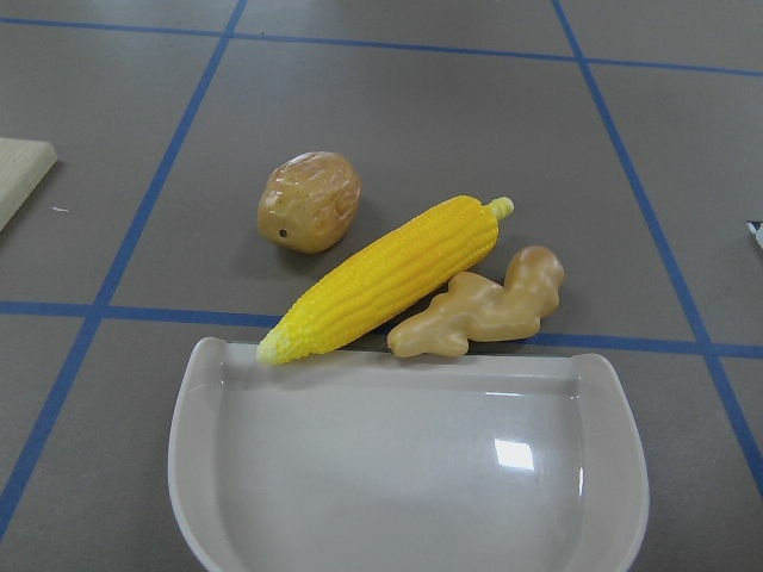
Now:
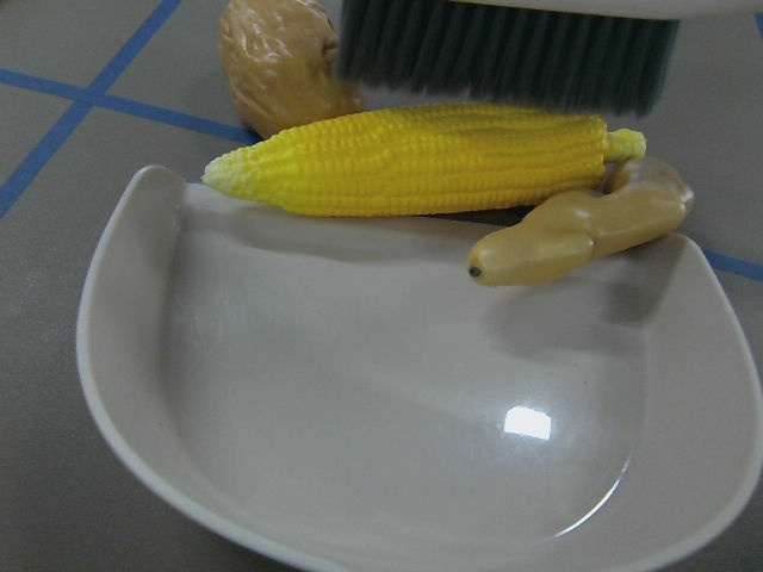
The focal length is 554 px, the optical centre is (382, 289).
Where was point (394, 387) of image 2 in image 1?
[383, 503]
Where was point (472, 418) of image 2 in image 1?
[445, 514]
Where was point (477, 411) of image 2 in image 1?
[448, 508]
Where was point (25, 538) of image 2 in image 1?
out of view
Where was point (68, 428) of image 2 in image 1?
out of view
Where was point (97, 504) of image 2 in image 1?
out of view
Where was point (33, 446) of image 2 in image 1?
out of view
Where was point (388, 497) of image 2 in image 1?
out of view
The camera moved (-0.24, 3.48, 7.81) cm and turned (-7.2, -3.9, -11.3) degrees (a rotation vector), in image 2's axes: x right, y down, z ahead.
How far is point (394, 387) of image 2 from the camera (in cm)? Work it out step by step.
Match in image 1: (383, 503)
Lens distortion: small
Without the rotation = (383, 503) rotated by (7.2, 3.9, 11.3) degrees = (386, 427)
Disparity in y = 427 - 387 = 40 px
Pixels from centre = 427 - 289 = 138 px
Depth = (focal length × move down - pixels from centre × move ahead) / disparity = (554 × 3.48 - 138 × 7.81) / 40 = (1927.92 - 1077.78) / 40 = 850.14 / 40 = 21.3 cm
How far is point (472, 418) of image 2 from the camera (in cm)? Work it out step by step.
Match in image 1: (445, 514)
Lens distortion: small
Without the rotation = (445, 514) rotated by (7.2, 3.9, 11.3) degrees = (443, 449)
Disparity in y = 449 - 418 = 31 px
Pixels from centre = 449 - 289 = 160 px
Depth = (focal length × move down - pixels from centre × move ahead) / disparity = (554 × 3.48 - 160 × 7.81) / 31 = (1927.92 - 1249.6) / 31 = 678.32 / 31 = 21.9 cm
